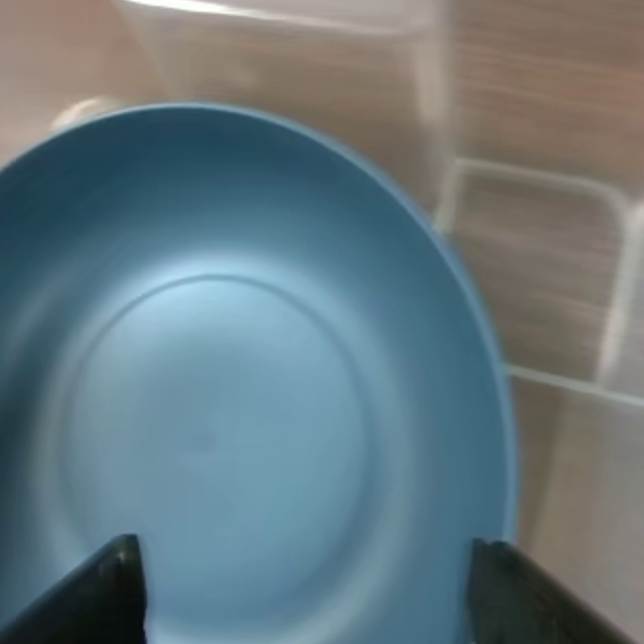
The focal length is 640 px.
Could you tell me how far to the left or right the light blue bowl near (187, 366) is from the fingers? A rough figure will do.
Left: 5 cm.
What's the approach distance from the fingertips to the light blue bowl? A rough figure will do.
Roughly 13 cm.
